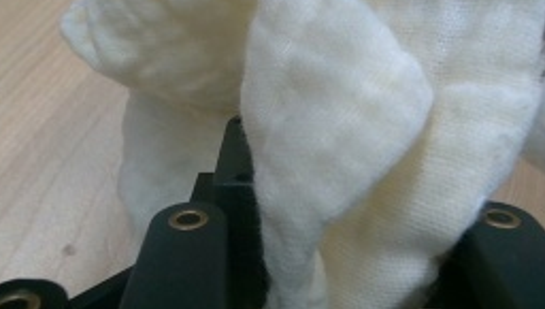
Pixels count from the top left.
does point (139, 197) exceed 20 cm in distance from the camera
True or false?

false

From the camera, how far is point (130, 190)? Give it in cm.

15.3

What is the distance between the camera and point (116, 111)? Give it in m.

0.178

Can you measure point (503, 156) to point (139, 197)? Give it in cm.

11.3

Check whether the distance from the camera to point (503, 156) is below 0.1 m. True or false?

true

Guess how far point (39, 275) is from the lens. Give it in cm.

14.6

